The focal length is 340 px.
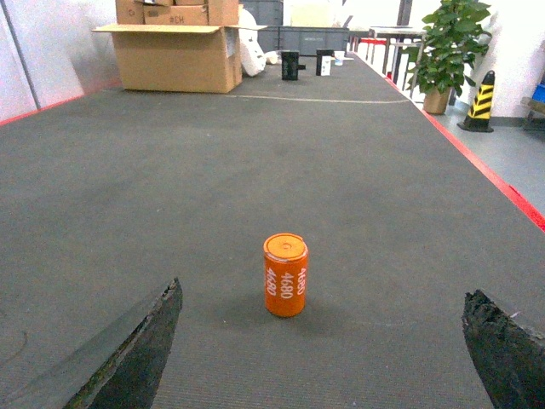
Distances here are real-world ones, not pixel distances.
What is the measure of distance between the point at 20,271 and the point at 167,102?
95.9 cm

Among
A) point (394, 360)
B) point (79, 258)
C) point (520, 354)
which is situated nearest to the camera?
point (520, 354)

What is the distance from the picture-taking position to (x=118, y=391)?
0.226ft

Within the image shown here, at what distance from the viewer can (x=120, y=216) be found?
55.0 centimetres

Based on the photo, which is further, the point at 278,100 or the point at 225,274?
the point at 278,100

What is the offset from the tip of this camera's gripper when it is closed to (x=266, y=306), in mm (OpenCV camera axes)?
(-21, 84, 276)

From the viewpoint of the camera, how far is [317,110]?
1.173 m

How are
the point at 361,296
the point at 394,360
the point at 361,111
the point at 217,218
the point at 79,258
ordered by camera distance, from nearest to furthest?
the point at 394,360, the point at 361,296, the point at 79,258, the point at 217,218, the point at 361,111

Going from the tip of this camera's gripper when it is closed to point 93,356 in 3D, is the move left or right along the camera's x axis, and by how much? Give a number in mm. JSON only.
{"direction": "left", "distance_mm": 46}

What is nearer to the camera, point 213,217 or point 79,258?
point 79,258

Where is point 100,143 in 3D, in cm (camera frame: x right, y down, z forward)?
(-44.9, -17.0, 86.0)

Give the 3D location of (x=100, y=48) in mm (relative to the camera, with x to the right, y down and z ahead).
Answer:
(-784, -724, 1500)

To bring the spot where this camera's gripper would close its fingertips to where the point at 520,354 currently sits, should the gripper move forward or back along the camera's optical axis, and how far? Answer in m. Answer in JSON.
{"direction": "back", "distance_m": 0.025}

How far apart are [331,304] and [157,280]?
212 millimetres

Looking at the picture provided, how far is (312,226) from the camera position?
0.531m

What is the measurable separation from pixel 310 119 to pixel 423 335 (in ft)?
2.762

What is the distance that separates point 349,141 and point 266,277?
637 millimetres

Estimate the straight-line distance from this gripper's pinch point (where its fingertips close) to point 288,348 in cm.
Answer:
25.8

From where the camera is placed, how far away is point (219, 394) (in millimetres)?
292

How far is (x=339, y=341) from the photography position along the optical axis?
13.40 inches

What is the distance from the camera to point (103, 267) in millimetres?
435

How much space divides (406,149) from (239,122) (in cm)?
49.2

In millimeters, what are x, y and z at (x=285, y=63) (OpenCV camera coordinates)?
(43, -731, 1680)

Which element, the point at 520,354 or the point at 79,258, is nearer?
the point at 520,354

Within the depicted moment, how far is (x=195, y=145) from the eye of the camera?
855 mm

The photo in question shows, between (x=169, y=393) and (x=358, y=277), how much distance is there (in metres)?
0.248

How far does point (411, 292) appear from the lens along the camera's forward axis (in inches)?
15.81
